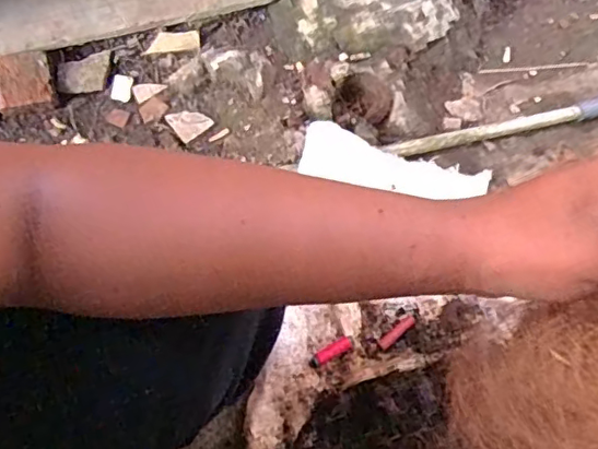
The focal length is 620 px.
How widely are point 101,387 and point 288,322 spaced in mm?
369

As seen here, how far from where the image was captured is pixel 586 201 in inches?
11.78

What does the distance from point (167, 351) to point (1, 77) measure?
60.4cm

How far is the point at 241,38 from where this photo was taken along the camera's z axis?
0.926 metres

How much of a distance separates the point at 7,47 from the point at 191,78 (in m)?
0.272

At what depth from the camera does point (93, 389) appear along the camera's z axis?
451 mm

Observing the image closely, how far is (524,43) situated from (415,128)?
0.289 meters

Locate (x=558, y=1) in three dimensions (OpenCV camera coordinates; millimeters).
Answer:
(447, -385, 1045)

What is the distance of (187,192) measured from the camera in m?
0.341

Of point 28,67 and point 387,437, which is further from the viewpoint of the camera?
point 28,67

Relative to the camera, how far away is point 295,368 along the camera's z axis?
0.773 metres

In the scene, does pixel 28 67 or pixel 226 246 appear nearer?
pixel 226 246

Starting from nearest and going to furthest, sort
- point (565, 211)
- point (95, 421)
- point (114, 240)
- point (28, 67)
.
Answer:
1. point (565, 211)
2. point (114, 240)
3. point (95, 421)
4. point (28, 67)

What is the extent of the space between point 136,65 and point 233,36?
0.153 meters

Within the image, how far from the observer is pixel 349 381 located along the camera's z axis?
77.7cm

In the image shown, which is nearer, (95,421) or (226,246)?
(226,246)

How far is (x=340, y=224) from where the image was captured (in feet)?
1.089

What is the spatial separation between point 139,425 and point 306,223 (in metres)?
0.230

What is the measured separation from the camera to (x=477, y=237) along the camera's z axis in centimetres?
31.7

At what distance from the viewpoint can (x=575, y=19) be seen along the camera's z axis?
1.033 meters

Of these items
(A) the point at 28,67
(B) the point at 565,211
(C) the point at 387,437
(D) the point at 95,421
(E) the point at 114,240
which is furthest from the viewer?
(A) the point at 28,67

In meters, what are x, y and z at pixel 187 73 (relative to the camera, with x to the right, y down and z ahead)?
(-0.165, -0.224, 0.898)

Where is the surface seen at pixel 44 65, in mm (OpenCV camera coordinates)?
(-365, -229, 864)
